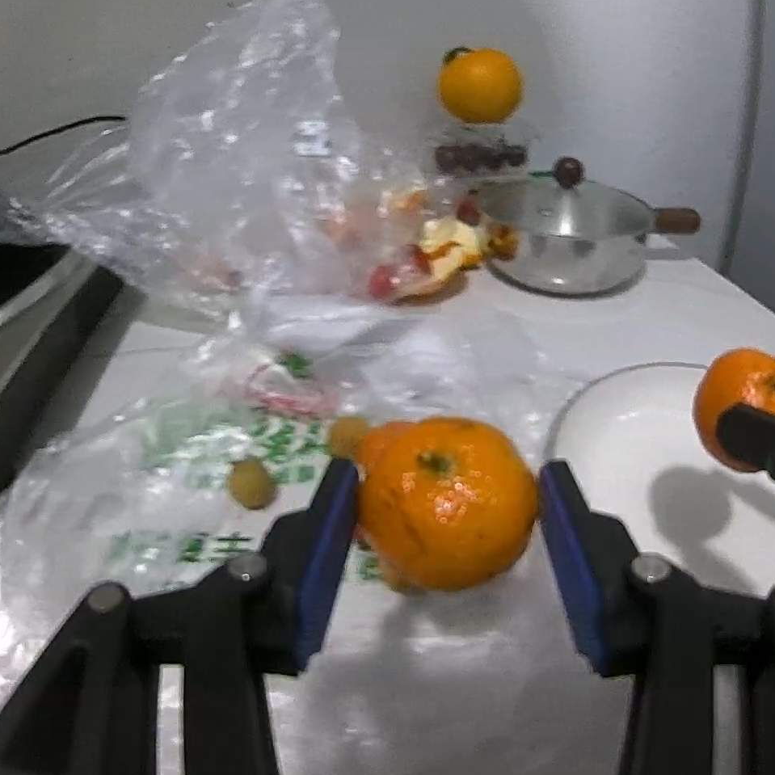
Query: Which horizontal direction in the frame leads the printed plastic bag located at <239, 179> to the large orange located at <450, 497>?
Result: right
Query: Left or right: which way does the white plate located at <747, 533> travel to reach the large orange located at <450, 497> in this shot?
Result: left
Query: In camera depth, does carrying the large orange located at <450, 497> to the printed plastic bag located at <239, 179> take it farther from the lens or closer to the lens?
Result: farther
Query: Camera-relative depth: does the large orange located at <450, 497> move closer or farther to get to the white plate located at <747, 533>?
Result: farther
